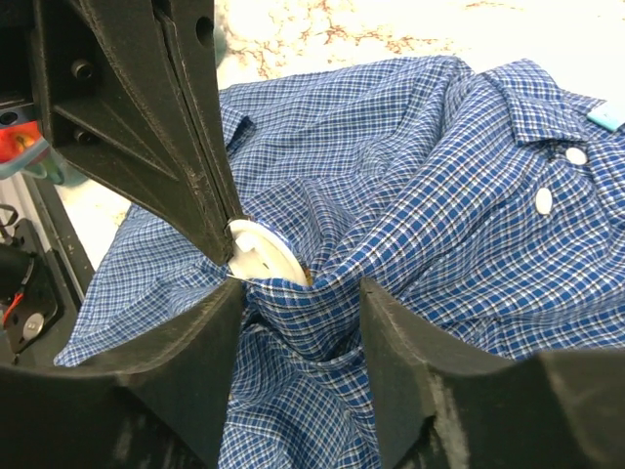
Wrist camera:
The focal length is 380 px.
Which one is closer to the fingertips here, the white disc located at 262,256 or the shirt located at 410,225? Reply in plain English. Of the white disc located at 262,256 and the shirt located at 410,225, the one the claw is nearest to is the white disc.
